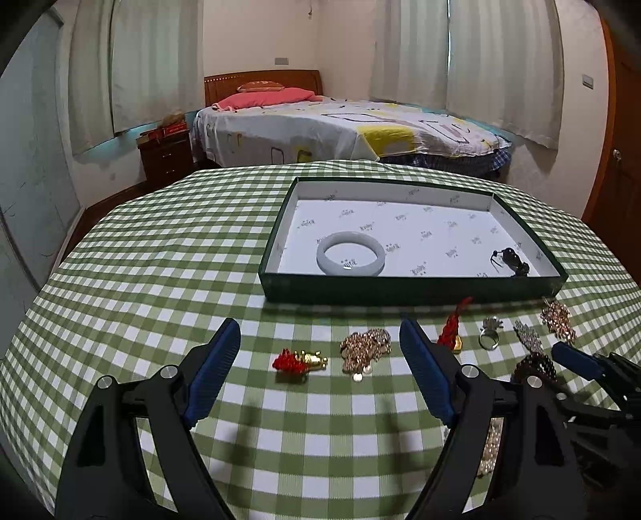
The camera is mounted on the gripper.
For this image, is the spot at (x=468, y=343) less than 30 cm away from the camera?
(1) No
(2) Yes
2

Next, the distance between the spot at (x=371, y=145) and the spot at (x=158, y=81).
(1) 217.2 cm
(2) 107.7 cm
1

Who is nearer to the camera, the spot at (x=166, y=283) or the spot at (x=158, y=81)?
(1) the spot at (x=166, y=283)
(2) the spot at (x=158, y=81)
1

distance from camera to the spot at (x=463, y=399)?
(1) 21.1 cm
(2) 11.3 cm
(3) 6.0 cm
3

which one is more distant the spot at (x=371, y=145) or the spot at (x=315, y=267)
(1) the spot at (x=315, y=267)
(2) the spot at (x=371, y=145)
2

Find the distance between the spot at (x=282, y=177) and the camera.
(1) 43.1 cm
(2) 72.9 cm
1

